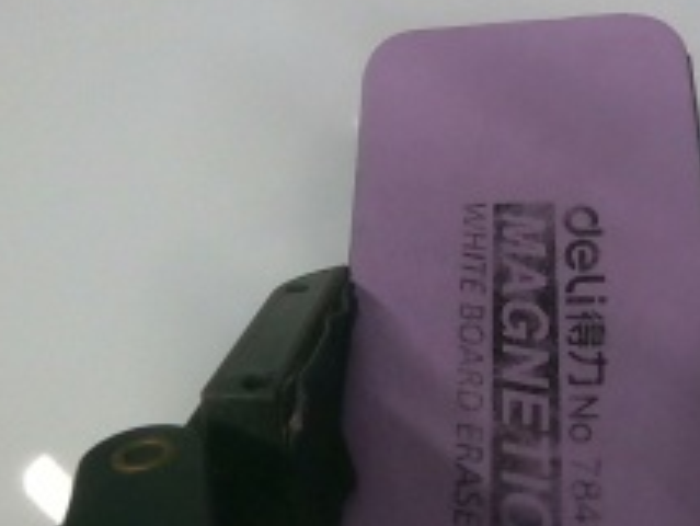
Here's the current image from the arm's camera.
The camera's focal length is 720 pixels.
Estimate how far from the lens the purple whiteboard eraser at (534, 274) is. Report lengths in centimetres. 8.4 cm
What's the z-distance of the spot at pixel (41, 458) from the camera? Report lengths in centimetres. 13.4 cm
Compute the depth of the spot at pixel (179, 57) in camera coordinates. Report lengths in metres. 0.163 m
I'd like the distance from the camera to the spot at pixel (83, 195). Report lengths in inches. 6.1 in
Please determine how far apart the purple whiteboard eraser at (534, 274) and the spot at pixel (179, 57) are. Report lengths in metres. 0.108 m
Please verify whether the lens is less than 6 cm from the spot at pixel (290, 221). No
